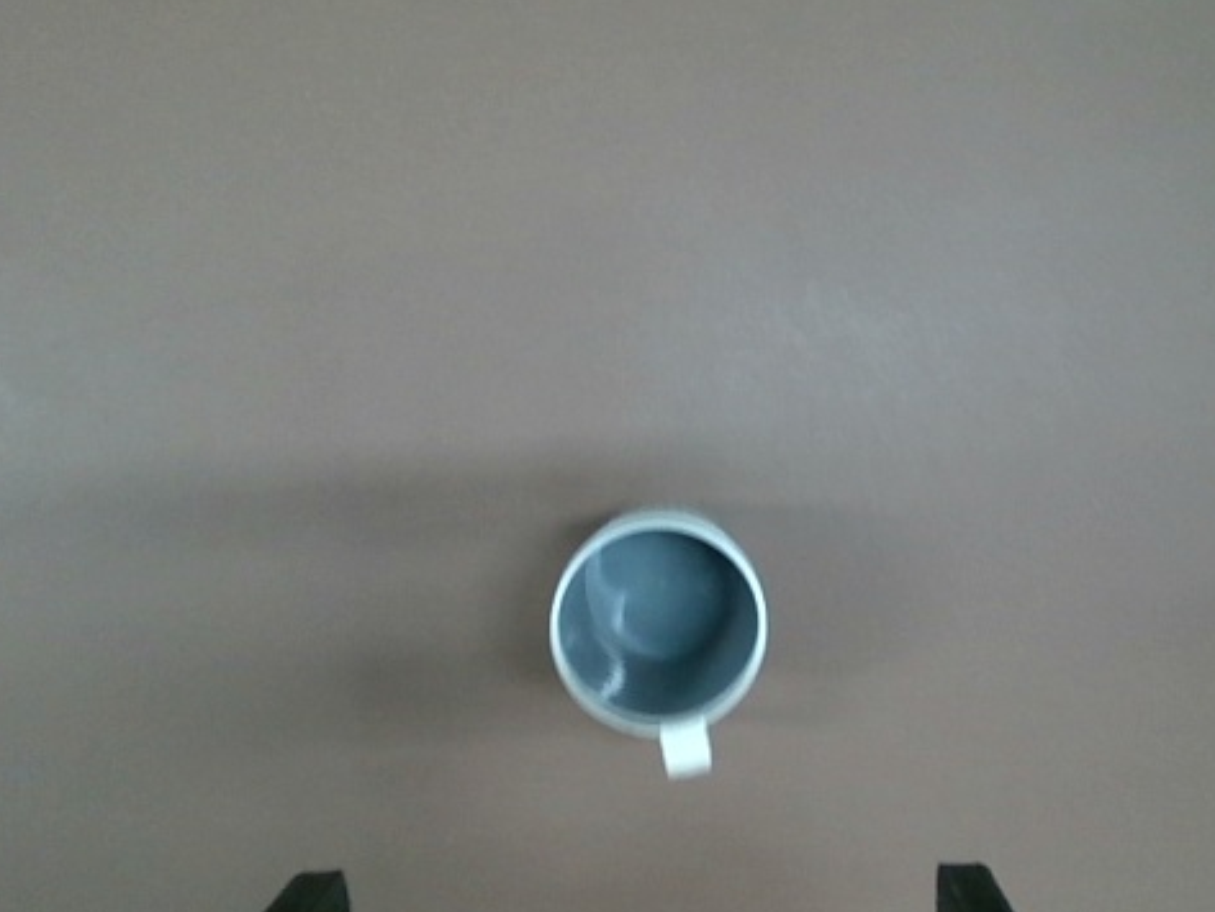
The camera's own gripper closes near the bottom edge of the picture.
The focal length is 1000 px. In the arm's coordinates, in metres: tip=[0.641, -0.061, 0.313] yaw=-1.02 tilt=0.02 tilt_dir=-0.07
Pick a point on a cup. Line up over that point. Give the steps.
Cup: at (656, 622)
Going straight down, the gripper lands at: (671, 589)
Gap right in the image ≈ -0.009 m
Gap up in the image ≈ -0.016 m
Image right, in the arm's axes = (cos(yaw), sin(yaw)) = (cos(-1.02), sin(-1.02)) = (0.523, -0.852)
Image up, in the arm's axes = (-sin(yaw), cos(yaw)) = (0.852, 0.523)
Move = gap right · image right + gap up · image up = -0.009 · (0.523, -0.852) + (-0.016) · (0.852, 0.523) = (-0.018, -0.001) m
New position = tip + move = (0.641, -0.061) + (-0.018, -0.001) = (0.623, -0.062) m
Distance to move = √((-0.018)² + (-0.001)²) = 0.018 m
Lined up before moving (within 0.02 m)? 0.018 < 0.02, so yes
